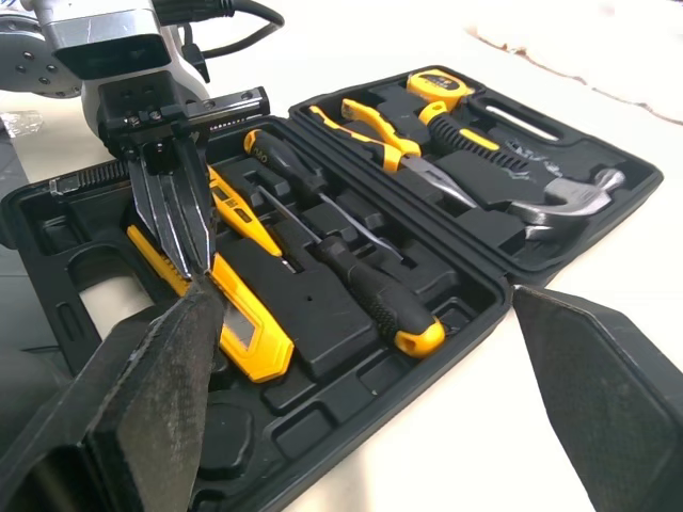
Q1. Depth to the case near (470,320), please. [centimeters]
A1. It's roughly 21.4cm from the lens.

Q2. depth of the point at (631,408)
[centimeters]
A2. It's 6.1cm away.

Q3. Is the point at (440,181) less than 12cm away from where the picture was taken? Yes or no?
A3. no

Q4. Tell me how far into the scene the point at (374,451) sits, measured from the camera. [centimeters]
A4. Maybe 18.0cm.

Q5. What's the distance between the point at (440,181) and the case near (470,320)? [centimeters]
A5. I'd say 11.3cm.

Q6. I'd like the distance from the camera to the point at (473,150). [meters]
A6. Looks like 0.317m.

